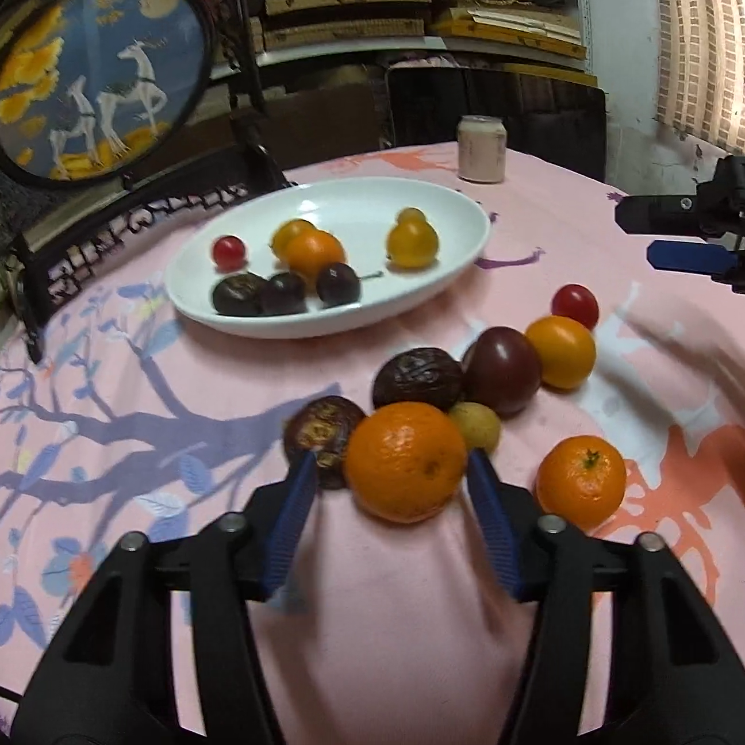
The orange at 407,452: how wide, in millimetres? 42mm
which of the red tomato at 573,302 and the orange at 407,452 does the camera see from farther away The red tomato
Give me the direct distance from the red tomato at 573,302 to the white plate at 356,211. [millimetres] 239mm
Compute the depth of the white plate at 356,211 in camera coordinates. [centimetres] 34cm
